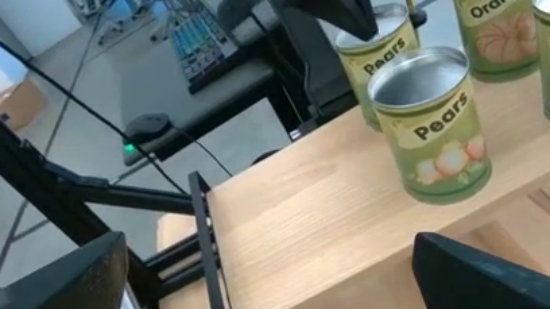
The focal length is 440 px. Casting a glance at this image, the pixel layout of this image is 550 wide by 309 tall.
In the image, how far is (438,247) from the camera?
0.328 ft

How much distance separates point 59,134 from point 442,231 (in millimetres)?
4050

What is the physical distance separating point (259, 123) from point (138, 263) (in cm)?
178.3

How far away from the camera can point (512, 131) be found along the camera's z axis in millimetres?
373

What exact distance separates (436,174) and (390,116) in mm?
60

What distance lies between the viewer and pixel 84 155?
124.58 inches

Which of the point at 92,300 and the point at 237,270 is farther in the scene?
the point at 237,270

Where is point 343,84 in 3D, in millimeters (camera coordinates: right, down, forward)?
(78, -81, 526)

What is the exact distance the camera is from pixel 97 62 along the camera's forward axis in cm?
450.7

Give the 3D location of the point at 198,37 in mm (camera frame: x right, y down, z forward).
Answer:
(-194, -294, 1104)

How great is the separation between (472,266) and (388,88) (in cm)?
24.5

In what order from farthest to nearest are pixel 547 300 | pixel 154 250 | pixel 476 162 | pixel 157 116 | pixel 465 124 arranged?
pixel 157 116 > pixel 154 250 > pixel 476 162 > pixel 465 124 > pixel 547 300

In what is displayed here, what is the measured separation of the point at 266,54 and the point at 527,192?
635 mm

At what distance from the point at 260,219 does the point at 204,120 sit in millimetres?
452

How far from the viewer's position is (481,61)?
1.386ft

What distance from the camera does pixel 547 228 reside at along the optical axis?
45.8 centimetres

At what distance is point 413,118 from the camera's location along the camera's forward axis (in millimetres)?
302

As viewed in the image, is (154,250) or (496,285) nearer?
(496,285)

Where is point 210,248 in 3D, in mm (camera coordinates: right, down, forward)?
(-56, 82, 375)

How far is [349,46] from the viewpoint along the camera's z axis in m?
0.40

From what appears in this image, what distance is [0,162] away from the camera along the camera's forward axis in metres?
0.45

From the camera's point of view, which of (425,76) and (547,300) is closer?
(547,300)

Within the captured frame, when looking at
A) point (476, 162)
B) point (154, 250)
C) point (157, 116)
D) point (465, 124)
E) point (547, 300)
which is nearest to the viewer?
point (547, 300)
